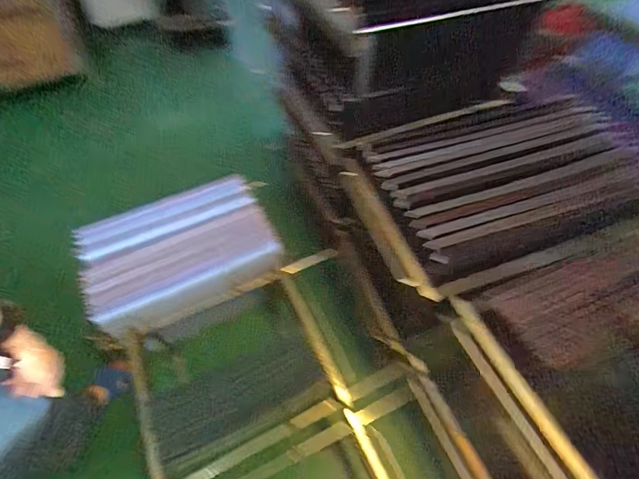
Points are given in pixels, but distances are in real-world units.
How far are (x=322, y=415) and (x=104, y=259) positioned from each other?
26.22 inches

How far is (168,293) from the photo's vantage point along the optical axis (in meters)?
0.927

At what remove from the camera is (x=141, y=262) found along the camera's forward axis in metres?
0.951

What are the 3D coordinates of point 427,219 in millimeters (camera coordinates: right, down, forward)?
(210, -38, 704)

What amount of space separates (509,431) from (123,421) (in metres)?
0.970

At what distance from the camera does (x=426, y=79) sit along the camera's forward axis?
74.8cm

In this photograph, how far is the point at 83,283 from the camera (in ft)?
2.926

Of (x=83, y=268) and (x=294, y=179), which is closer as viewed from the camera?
(x=83, y=268)

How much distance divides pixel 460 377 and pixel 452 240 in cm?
39.2

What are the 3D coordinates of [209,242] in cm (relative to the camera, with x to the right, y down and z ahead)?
(-30.7, 0.8, 101.7)

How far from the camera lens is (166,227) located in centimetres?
101.3

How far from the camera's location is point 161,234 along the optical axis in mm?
1000

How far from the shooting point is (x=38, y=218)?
0.949 m

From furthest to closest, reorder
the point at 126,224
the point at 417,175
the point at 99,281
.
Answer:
1. the point at 126,224
2. the point at 99,281
3. the point at 417,175

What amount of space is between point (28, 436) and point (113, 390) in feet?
0.645

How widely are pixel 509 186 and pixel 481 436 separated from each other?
0.576m

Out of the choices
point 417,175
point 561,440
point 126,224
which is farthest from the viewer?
point 126,224

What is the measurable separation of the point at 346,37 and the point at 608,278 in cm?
75.6

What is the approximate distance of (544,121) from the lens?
919 millimetres

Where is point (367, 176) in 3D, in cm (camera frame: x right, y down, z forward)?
(11.3, -14.9, 86.3)

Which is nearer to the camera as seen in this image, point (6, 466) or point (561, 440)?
point (561, 440)

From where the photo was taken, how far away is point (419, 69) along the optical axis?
0.683m

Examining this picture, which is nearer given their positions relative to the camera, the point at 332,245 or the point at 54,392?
the point at 54,392
